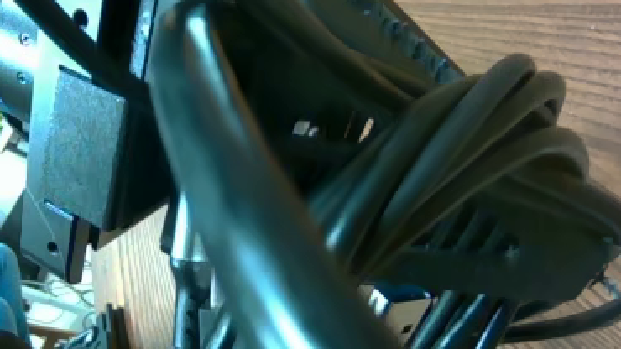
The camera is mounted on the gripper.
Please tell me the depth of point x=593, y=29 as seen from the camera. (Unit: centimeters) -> About 30.6 cm
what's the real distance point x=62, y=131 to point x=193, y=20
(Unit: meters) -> About 0.036 m
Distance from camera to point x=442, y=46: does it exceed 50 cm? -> No
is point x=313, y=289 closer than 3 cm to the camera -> No
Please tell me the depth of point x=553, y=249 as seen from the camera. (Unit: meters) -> About 0.111 m
